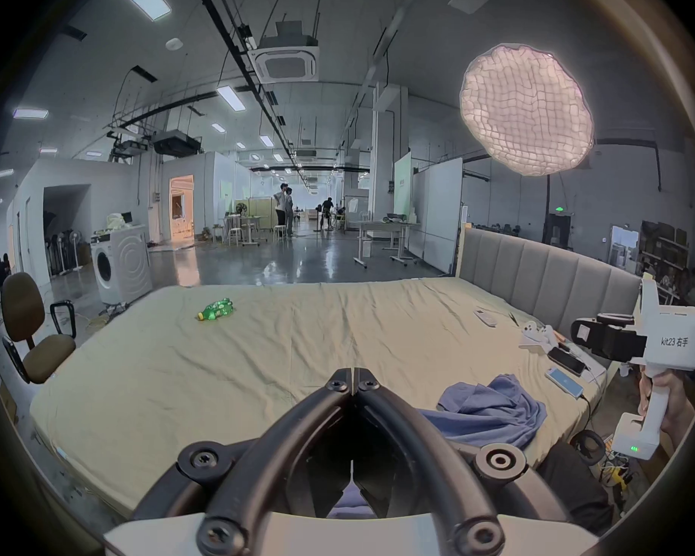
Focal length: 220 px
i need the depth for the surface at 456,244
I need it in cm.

280

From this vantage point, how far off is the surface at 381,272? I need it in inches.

128

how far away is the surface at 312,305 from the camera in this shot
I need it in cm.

93

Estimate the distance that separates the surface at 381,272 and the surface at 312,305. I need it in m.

2.42

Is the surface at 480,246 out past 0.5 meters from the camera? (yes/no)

Yes.

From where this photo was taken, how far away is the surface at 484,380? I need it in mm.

475

